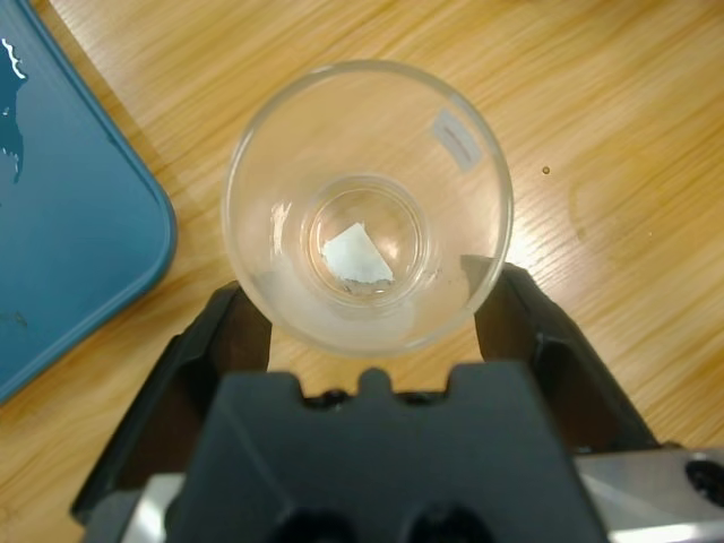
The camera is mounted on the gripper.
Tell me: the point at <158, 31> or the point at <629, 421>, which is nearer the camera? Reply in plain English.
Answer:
The point at <629, 421>, it seems.
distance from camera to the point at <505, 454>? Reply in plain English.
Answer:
Depth: 45 mm.
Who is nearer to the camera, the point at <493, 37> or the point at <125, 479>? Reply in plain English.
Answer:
The point at <125, 479> is closer.
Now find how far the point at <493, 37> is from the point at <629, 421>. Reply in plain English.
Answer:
Roughly 176 mm.
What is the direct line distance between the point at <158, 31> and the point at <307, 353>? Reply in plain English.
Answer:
It's about 168 mm.
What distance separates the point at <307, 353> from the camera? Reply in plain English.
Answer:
168 mm from the camera.
